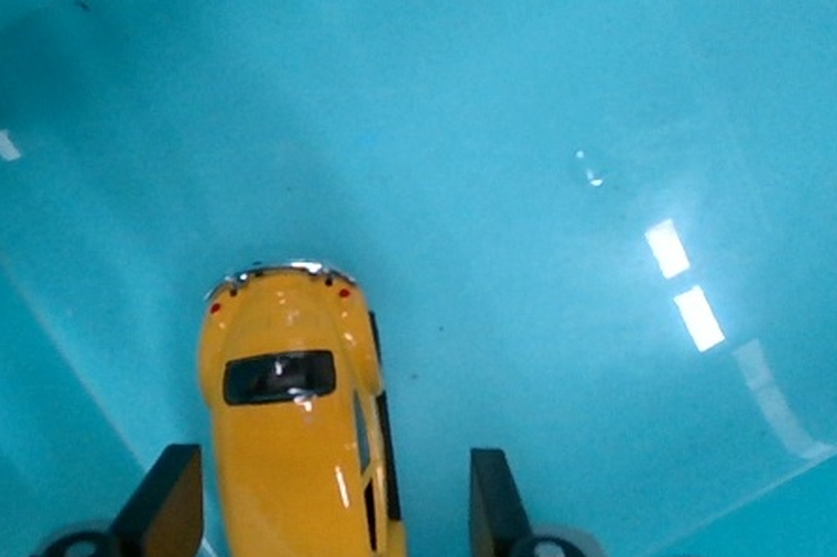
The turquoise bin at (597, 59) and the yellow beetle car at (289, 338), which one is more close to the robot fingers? The yellow beetle car
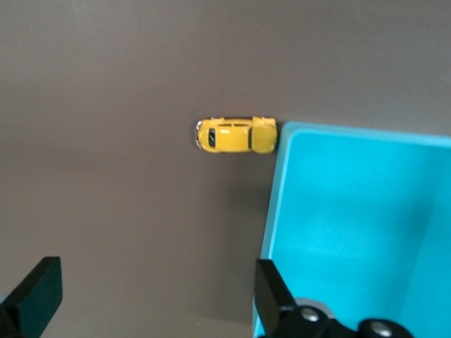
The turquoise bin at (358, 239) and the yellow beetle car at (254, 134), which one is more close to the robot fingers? The yellow beetle car
